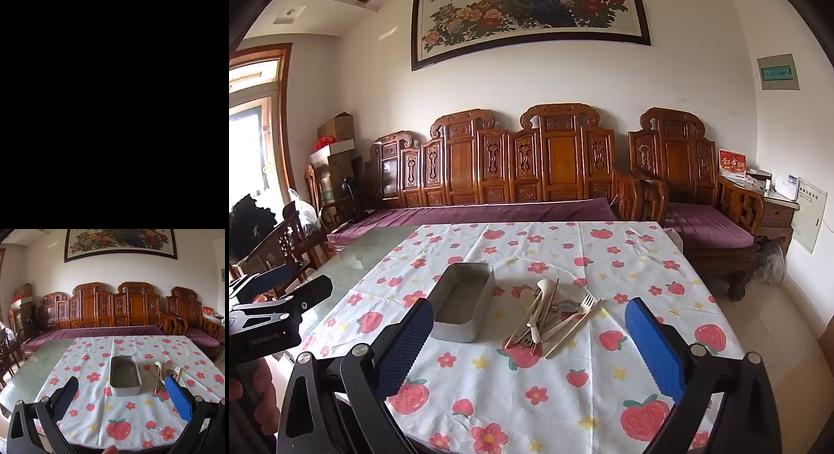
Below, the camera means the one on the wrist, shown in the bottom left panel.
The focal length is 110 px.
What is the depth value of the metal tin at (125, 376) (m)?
0.480 m
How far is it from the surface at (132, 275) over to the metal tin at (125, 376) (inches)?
57.2 in
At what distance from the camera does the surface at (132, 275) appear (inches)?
52.8 in
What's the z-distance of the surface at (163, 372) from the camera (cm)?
47.0 cm
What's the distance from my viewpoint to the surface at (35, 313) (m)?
1.630 m
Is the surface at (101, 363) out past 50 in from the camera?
no
